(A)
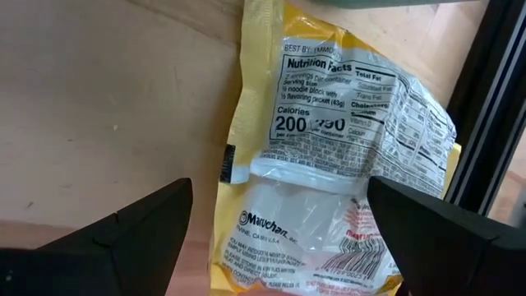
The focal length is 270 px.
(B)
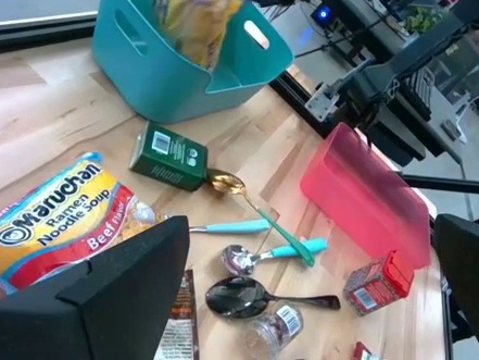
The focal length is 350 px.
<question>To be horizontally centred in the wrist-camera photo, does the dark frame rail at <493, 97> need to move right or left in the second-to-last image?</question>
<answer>left</answer>
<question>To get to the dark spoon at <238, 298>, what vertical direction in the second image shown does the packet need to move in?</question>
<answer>down</answer>
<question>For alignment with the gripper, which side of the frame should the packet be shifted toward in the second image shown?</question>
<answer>right</answer>
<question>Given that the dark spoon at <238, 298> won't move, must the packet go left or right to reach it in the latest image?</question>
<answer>right</answer>
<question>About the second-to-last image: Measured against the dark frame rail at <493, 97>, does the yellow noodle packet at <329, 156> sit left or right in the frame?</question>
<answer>left</answer>
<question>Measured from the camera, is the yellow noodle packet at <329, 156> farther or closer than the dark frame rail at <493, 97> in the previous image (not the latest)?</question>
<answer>closer</answer>
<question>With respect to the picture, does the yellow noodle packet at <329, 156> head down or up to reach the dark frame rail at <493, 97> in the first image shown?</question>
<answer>up</answer>
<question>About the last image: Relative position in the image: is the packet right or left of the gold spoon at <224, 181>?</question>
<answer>left</answer>
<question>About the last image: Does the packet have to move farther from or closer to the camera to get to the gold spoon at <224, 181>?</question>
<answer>farther</answer>
